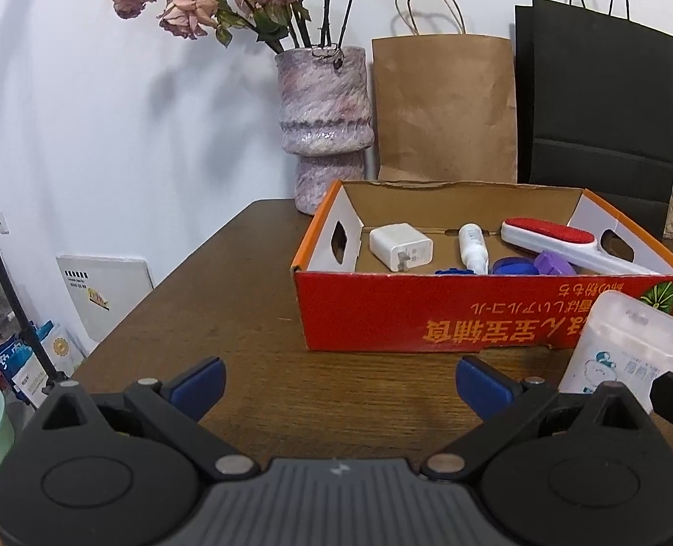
Determine the distance from the surface at x=546, y=429 to the surface at x=109, y=231.
96 cm
Please report the distance between the lens and the surface at x=546, y=429.
8 cm
how far the surface at x=530, y=264 from the surface at x=457, y=101
25 cm
What distance separates the surface at x=248, y=150 from the surface at x=369, y=385?
51 cm
Find the distance between the surface at x=109, y=231 and the camera.
78 cm
Say the depth of the surface at x=237, y=77.
55 cm
Depth of the surface at x=369, y=385 from the viewer?
24 cm
Of the two, the surface at x=248, y=150 and the surface at x=457, y=101, which one is farther back?
the surface at x=248, y=150
